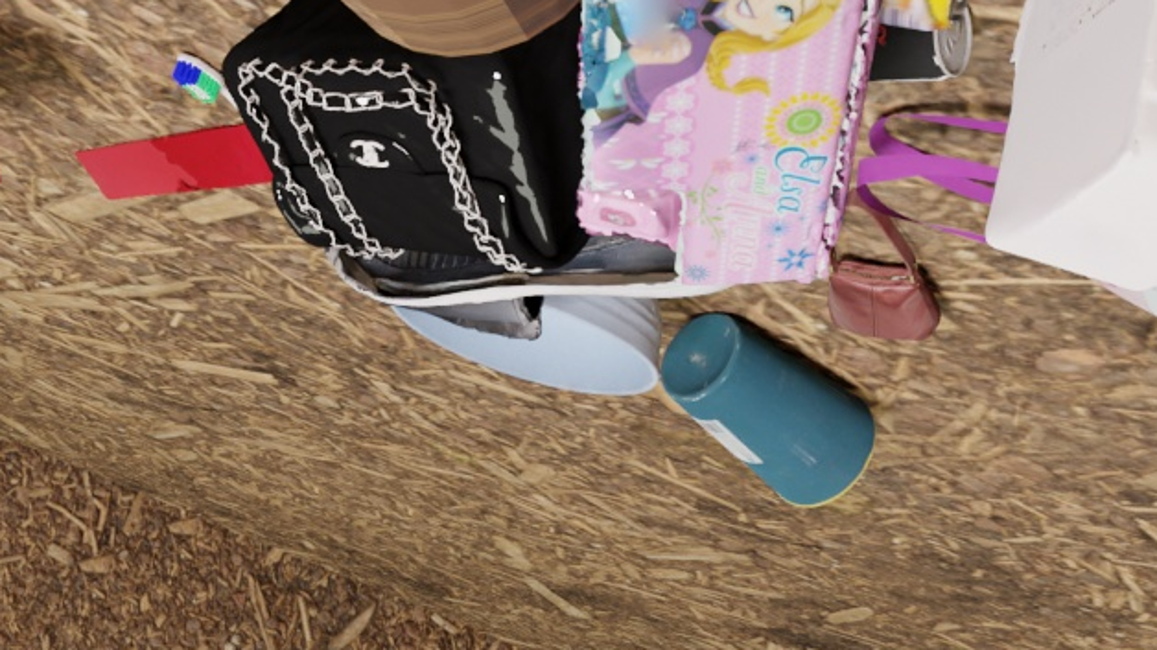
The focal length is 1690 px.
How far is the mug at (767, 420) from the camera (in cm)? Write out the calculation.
Opposite edges: (682, 325), (858, 477)
Physical size ≈ 13.8 cm
Apparent size = √((858 − 682)² + (477 − 325)²) = 233 px
Distance = focal length × physical size / apparent size = 1690 × 13.8 / 233 = 100.1 cm
